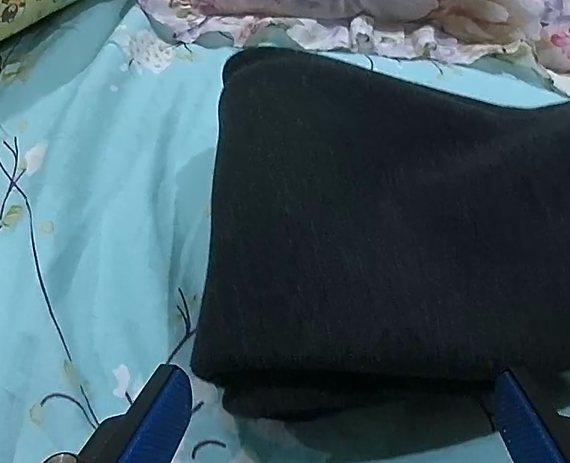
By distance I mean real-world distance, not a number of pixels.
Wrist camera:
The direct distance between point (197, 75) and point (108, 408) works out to 24 cm.
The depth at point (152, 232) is 21 cm.
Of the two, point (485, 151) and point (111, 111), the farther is point (111, 111).
